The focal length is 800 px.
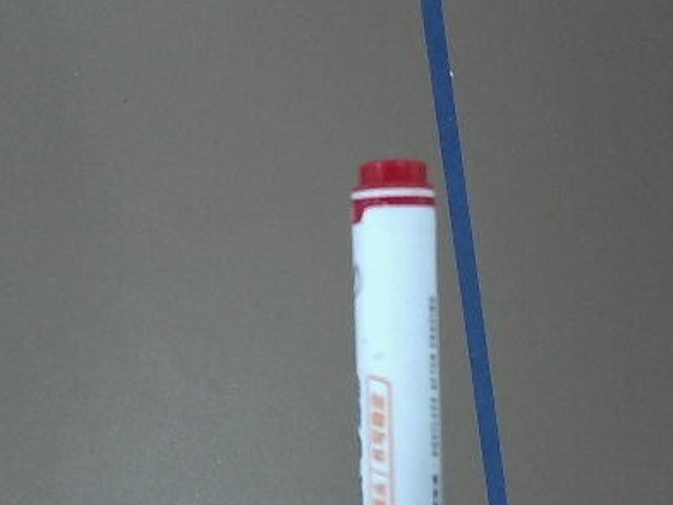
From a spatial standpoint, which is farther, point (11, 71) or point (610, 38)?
point (11, 71)

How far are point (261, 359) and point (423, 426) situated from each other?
32.5cm

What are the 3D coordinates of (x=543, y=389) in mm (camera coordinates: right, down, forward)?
(109, 72, 417)

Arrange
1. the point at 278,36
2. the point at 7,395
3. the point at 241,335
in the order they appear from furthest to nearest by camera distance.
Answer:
the point at 7,395, the point at 241,335, the point at 278,36

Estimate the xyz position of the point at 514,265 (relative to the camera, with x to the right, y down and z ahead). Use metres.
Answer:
(0.092, 0.007, 0.409)

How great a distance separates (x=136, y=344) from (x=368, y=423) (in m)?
0.352

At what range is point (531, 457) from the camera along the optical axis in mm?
425

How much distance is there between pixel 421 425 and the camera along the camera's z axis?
128 millimetres

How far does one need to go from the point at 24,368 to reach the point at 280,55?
24.1 cm

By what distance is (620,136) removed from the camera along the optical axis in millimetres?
389

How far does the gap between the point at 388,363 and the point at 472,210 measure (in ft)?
0.955

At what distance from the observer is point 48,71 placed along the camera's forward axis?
0.443 metres

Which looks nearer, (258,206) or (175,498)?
(258,206)

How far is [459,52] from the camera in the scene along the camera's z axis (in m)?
0.397

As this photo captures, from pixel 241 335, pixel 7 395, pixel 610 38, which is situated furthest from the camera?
pixel 7 395

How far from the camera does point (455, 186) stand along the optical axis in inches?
16.12

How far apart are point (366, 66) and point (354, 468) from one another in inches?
8.65

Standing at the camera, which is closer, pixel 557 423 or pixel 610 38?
pixel 610 38

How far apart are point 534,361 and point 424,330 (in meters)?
0.304

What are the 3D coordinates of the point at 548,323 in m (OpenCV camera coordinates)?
(0.110, 0.037, 0.411)

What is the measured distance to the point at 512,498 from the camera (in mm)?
430

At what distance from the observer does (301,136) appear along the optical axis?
0.421 metres

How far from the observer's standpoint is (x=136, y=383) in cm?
46.5
